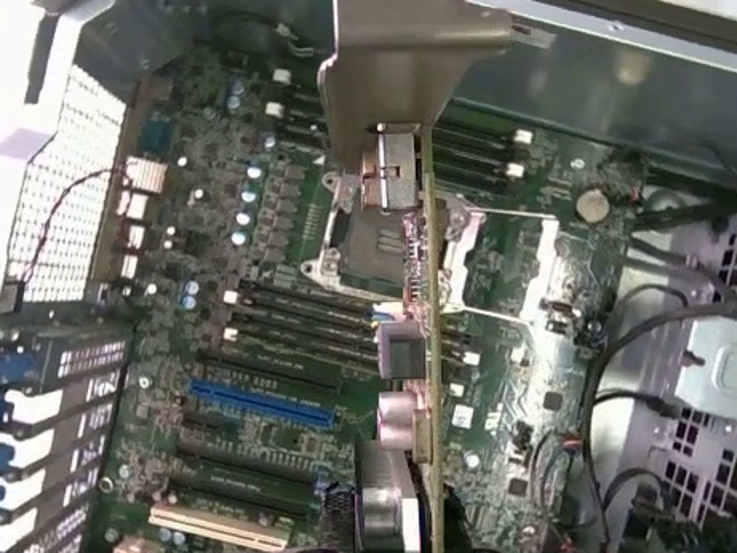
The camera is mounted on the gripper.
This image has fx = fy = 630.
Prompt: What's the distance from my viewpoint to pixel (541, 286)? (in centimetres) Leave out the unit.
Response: 34.0

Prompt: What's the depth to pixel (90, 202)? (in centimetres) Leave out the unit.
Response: 33.3

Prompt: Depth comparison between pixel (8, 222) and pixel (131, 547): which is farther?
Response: pixel (131, 547)

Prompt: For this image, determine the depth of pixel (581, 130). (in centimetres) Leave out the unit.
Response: 38.4

